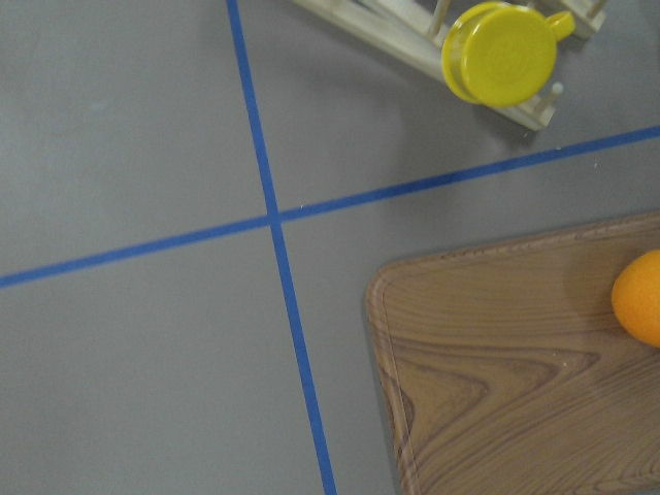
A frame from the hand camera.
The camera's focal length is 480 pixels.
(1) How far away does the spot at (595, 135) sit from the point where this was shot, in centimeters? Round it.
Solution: 43 centimeters
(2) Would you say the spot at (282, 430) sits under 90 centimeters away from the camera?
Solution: yes
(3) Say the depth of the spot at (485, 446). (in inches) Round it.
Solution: 15 inches
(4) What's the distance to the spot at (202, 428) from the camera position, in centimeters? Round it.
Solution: 42 centimeters
